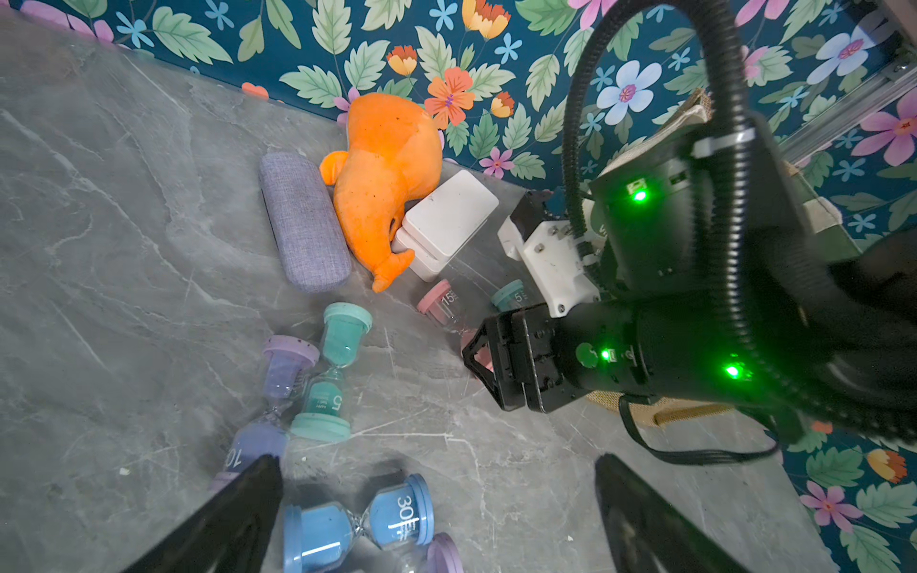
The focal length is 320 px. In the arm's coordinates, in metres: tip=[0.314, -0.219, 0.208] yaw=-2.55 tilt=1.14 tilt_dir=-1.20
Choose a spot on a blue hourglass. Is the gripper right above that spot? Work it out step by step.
Blue hourglass: at (357, 521)
Spot straight below the gripper: (338, 507)
Error right in the image ≈ 0.017 m
Error up in the image ≈ -0.008 m
Image right, in the arm's axes = (cos(yaw), sin(yaw)) = (cos(-2.55), sin(-2.55)) = (-0.830, -0.558)
Image up, in the arm's axes = (-sin(yaw), cos(yaw)) = (0.558, -0.830)
Move = error right × image right + error up × image up = 0.017 × (-0.830, -0.558) + (-0.008) × (0.558, -0.830) = (-0.019, -0.003) m
Goal = tip + move = (0.314, -0.219) + (-0.019, -0.003) = (0.295, -0.222) m
Length of the move = √((-0.019)² + (-0.003)²) = 0.019 m
Lined up (within 0.02 m)? 0.019 < 0.02, so yes
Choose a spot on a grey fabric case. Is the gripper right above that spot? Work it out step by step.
Grey fabric case: at (303, 223)
Spot straight below the gripper: (338, 507)
Error right in the image ≈ -0.074 m
Error up in the image ≈ 0.207 m
Image right, in the arm's axes = (cos(yaw), sin(yaw)) = (cos(-2.55), sin(-2.55)) = (-0.830, -0.558)
Image up, in the arm's axes = (-sin(yaw), cos(yaw)) = (0.558, -0.830)
Move = error right × image right + error up × image up = -0.074 × (-0.830, -0.558) + 0.207 × (0.558, -0.830) = (0.177, -0.131) m
Goal = tip + move = (0.314, -0.219) + (0.177, -0.131) = (0.491, -0.350) m
Length of the move = √(0.177² + (-0.131)²) = 0.220 m
Lined up (within 0.02 m)? 0.220 ≥ 0.02, so no
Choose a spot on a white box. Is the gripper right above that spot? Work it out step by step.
White box: at (447, 219)
Spot straight below the gripper: (338, 507)
Error right in the image ≈ 0.066 m
Error up in the image ≈ 0.257 m
Image right, in the arm's axes = (cos(yaw), sin(yaw)) = (cos(-2.55), sin(-2.55)) = (-0.830, -0.558)
Image up, in the arm's axes = (-sin(yaw), cos(yaw)) = (0.558, -0.830)
Move = error right × image right + error up × image up = 0.066 × (-0.830, -0.558) + 0.257 × (0.558, -0.830) = (0.089, -0.250) m
Goal = tip + move = (0.314, -0.219) + (0.089, -0.250) = (0.403, -0.469) m
Length of the move = √(0.089² + (-0.250)²) = 0.265 m
Lined up (within 0.02 m)? 0.265 ≥ 0.02, so no
